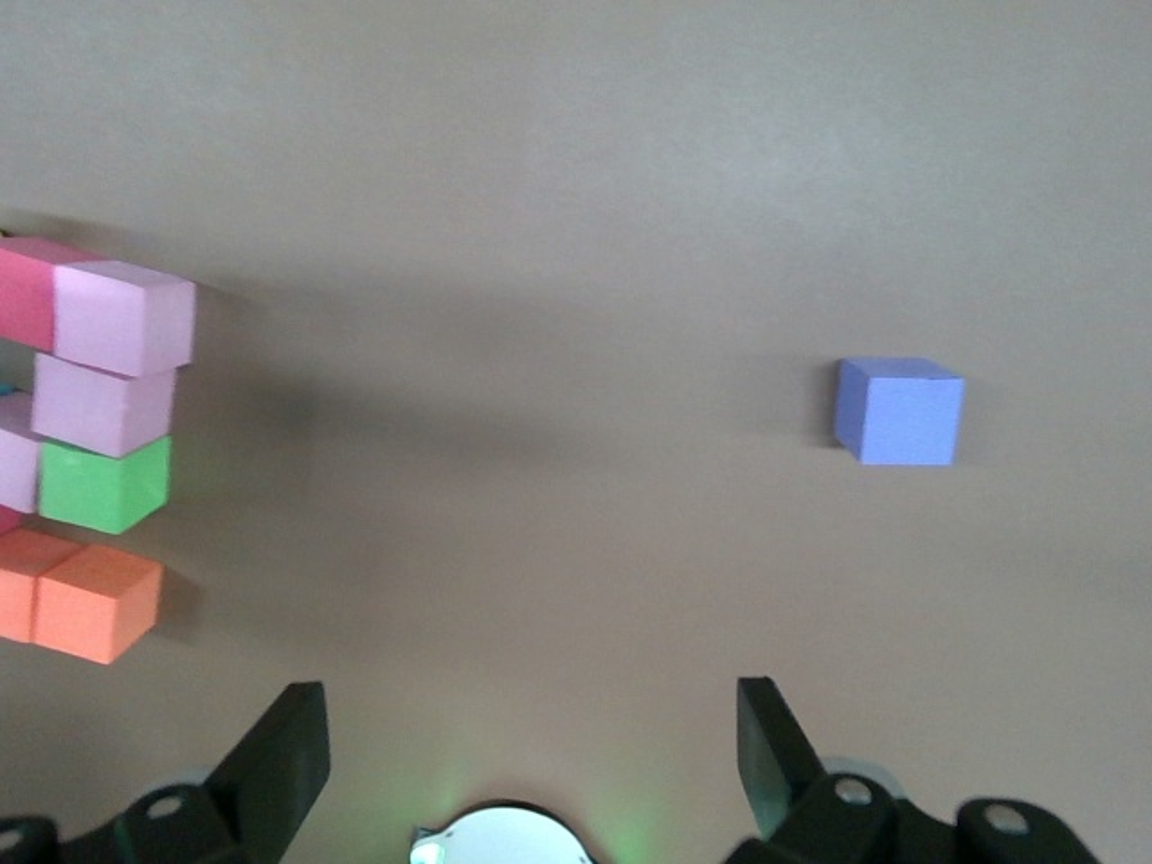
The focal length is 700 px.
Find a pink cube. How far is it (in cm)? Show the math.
Position in the image: (18, 440)
Endpoints: (19, 393), (19, 510)
Size in the image = 510 - 393 = 117 px
Real size ≈ 9.0 cm
Depth = focal length · real size / size in the image = 700 · 9.0 / 117 = 53.8 cm
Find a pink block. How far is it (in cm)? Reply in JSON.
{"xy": [126, 315], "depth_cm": 45.8}
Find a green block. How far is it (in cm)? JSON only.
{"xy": [90, 490], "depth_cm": 49.8}
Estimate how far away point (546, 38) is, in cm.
44.8
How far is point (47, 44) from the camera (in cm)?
46.8
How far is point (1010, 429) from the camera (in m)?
0.505
